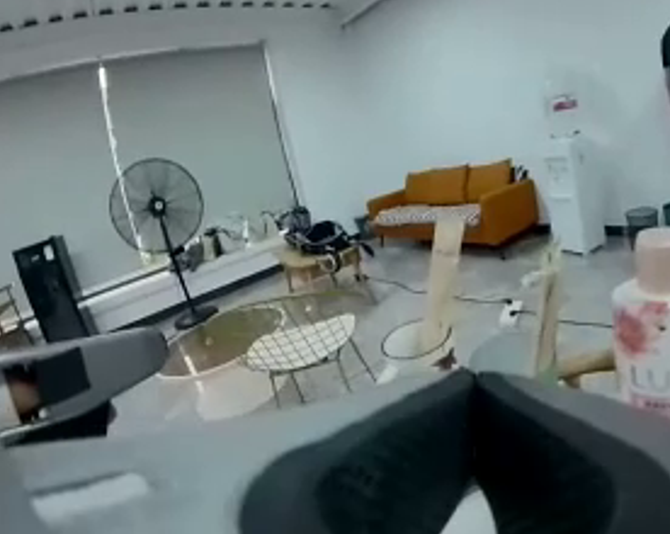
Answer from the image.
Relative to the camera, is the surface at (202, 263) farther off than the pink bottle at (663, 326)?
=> yes
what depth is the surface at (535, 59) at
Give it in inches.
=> That's 89.4 in.
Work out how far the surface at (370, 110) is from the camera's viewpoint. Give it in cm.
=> I'd estimate 429.8 cm.
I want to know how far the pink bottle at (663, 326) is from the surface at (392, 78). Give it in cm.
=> ~422.1 cm
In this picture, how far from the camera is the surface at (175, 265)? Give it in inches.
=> I'd estimate 136.9 in.
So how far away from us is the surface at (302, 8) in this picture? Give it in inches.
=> It's about 155.3 in away.
